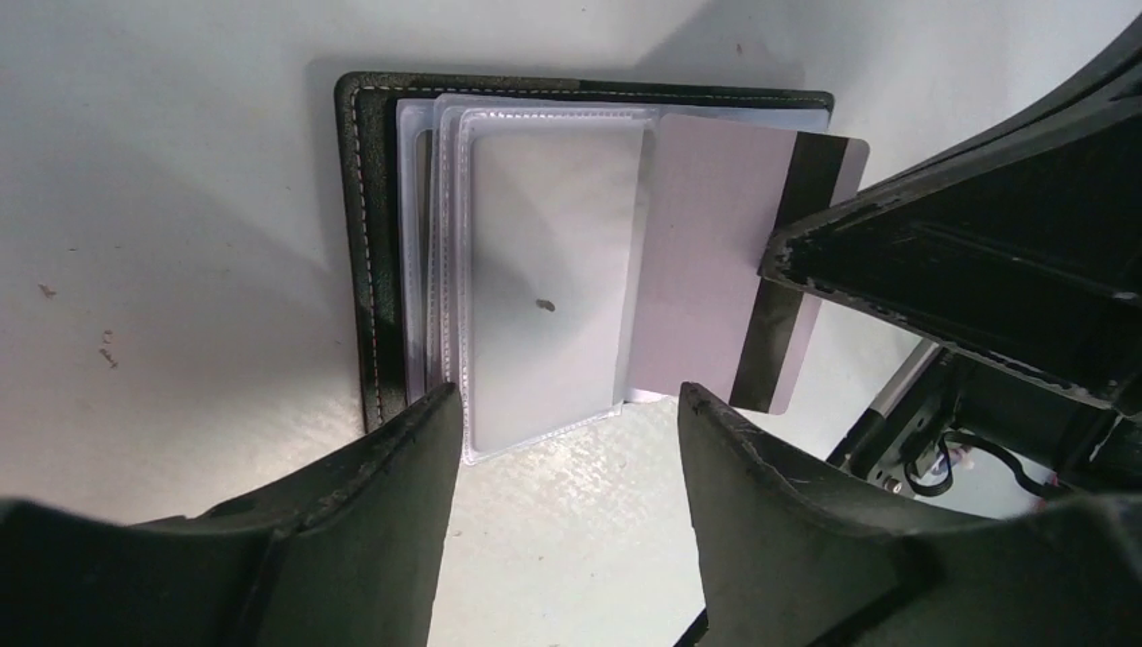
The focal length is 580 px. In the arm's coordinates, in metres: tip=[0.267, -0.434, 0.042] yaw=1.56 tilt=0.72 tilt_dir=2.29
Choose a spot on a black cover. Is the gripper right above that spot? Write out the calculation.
Black cover: at (371, 90)
Spot straight below the gripper: (532, 366)
Gap right in the image ≈ -0.033 m
Gap up in the image ≈ 0.073 m
Image right, in the arm's axes = (cos(yaw), sin(yaw)) = (cos(1.56), sin(1.56)) = (0.011, 1.000)
Image up, in the arm's axes = (-sin(yaw), cos(yaw)) = (-1.000, 0.011)
Move = gap right * image right + gap up * image up = -0.033 * (0.011, 1.000) + 0.073 * (-1.000, 0.011) = (-0.073, -0.032) m
New position = tip + move = (0.267, -0.434) + (-0.073, -0.032) = (0.194, -0.466) m
Length of the move = sqrt((-0.073)^2 + (-0.032)^2) = 0.080 m
Lined up (within 0.02 m)? 0.080 >= 0.02, so no
